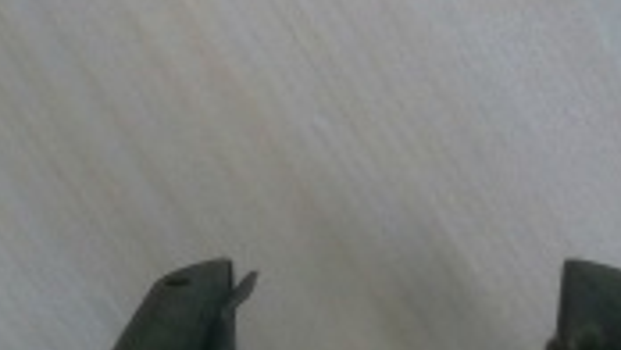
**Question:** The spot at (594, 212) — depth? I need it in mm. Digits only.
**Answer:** 143

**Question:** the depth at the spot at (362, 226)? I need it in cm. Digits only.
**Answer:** 14.3

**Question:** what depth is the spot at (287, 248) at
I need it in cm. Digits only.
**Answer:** 14.3

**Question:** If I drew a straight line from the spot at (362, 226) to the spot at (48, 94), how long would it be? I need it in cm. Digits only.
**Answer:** 6.1

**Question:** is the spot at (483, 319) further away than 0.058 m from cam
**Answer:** Yes

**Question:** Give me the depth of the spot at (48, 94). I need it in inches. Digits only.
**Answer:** 5.6

